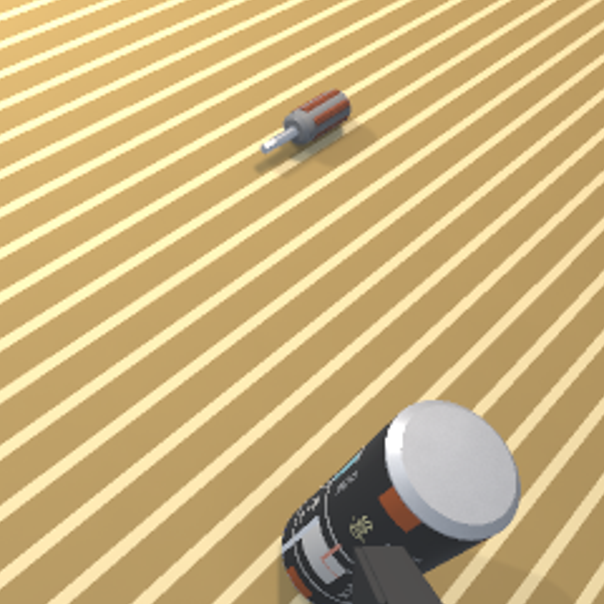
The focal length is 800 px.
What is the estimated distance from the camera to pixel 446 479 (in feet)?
1.012

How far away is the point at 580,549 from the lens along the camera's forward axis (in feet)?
1.552

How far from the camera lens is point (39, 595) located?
0.361 m

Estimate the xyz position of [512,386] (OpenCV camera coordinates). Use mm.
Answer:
(123, 48, 517)

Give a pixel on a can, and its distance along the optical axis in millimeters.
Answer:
[403, 499], 303 millimeters

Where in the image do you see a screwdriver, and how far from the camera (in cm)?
[313,119], 55.2 cm

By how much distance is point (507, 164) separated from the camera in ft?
2.059

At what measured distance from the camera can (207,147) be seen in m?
0.539

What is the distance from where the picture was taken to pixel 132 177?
0.503m

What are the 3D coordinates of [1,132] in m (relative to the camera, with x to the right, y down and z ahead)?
(-0.196, -0.111, 0.487)

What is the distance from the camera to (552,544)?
1.538 ft

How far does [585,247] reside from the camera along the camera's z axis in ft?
1.985
